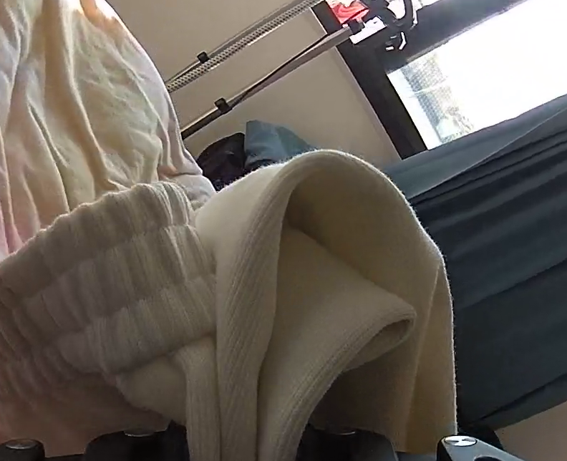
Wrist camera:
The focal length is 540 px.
In terms of depth, which comes first from the camera: the point at (513, 15) or the point at (49, 270)? Tell me briefly. -> The point at (49, 270), I think.
Which lies at the greater depth: the point at (454, 18) or the point at (250, 264)? Tell me briefly. -> The point at (454, 18) is farther.
What's the distance from my viewpoint to the point at (329, 207)? (Unit: inches) Tell me briefly. -> It's about 4.6 inches away.
For this image, is the point at (165, 13) less than 40 inches away from the camera? (yes/no) -> no
Estimate the true distance between the point at (454, 18) and the point at (250, 264). (Unit: inches) Tell me briefly. -> The distance is about 74.2 inches.
the depth at the point at (250, 232)? (Unit: inches) Tell me briefly. -> Looks like 4.2 inches.
Q: distance between the point at (49, 270) and the point at (329, 207)? (Unit: inches) Tell me briefly. -> About 2.4 inches, straight-line.
